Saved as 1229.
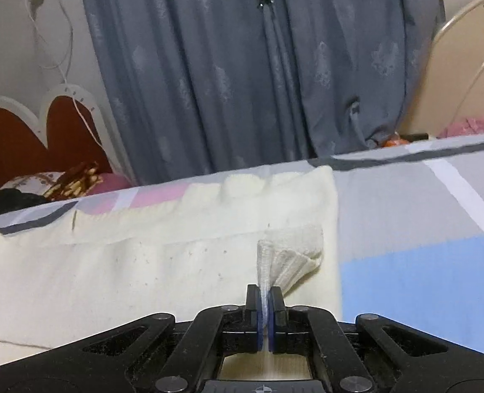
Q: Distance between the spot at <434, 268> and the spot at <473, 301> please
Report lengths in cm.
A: 3.3cm
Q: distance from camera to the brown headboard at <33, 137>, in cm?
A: 126.4cm
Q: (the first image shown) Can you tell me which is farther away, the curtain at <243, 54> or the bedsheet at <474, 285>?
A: the curtain
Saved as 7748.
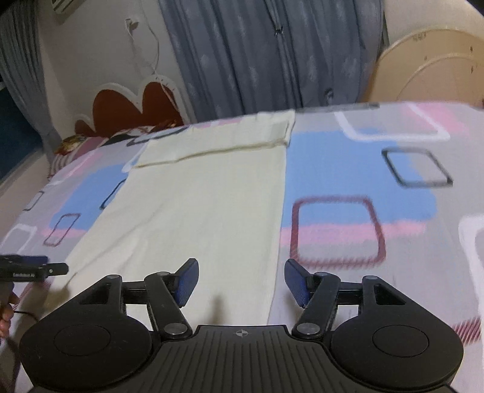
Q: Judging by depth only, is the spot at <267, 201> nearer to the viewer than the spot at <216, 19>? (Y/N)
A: Y
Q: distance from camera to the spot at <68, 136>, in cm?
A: 163.2cm
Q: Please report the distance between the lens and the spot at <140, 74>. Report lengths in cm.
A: 134.8cm
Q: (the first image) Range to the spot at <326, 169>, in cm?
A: 26.7cm
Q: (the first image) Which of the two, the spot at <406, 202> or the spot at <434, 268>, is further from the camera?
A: the spot at <406, 202>
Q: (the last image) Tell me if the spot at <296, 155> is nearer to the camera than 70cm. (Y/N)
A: Y
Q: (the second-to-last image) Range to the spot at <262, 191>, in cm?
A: 27.0cm
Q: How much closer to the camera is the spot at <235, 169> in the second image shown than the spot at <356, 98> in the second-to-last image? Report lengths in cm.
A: 56.5cm
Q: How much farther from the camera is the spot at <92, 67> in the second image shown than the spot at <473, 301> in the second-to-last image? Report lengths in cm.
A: 117.9cm
